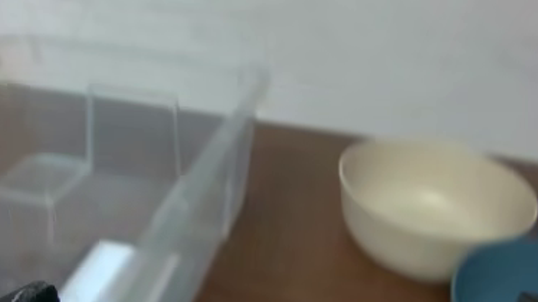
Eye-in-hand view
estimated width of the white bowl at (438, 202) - 16cm
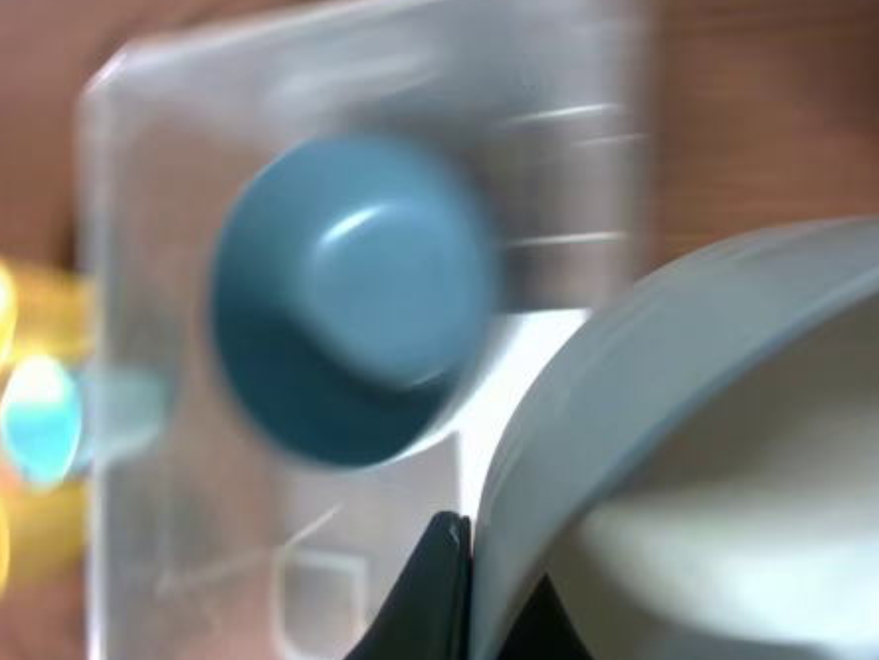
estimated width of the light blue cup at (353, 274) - 15cm
